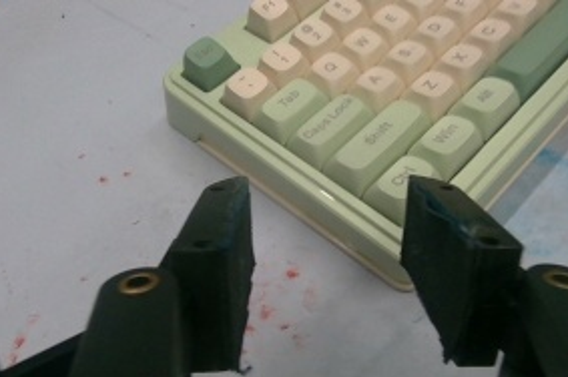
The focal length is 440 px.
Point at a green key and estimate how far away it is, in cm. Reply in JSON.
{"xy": [211, 65], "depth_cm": 17.9}
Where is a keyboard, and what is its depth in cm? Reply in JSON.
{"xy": [344, 95], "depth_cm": 16.6}
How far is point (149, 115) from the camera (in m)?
0.227
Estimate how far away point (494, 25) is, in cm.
17.3
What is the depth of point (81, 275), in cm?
18.1
